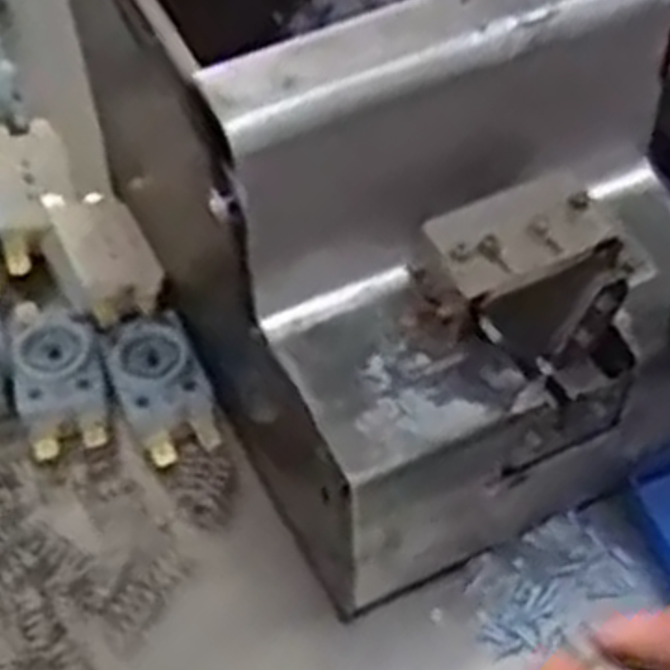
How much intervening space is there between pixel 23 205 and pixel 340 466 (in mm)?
180

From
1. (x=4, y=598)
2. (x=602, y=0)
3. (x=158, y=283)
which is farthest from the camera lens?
(x=158, y=283)

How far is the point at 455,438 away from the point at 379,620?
0.279ft

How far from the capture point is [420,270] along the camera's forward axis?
13.69 inches

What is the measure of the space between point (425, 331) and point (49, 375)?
5.24 inches

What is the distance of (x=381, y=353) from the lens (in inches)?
13.77

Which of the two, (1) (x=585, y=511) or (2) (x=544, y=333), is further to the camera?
(1) (x=585, y=511)

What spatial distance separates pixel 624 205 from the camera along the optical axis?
0.38 m

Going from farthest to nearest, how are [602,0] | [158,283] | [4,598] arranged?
[158,283], [4,598], [602,0]

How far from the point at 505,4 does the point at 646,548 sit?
16.6 cm

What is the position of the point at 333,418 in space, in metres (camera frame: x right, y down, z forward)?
(0.000, 0.021, 0.339)

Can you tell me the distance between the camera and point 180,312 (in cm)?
44.0

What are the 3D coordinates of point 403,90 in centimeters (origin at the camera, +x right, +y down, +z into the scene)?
(1.6, -5.8, 32.7)

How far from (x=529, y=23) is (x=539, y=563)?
16.0cm

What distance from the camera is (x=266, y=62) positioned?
319 mm

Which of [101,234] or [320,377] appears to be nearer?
[320,377]

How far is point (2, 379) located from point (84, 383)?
0.02 metres

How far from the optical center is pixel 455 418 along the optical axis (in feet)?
1.10

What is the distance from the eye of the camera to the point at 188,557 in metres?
0.41

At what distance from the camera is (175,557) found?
1.360 ft

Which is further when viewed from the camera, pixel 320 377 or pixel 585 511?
pixel 585 511

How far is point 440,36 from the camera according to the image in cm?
32.8

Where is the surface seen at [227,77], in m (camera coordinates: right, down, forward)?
(-0.024, -0.058, 0.315)
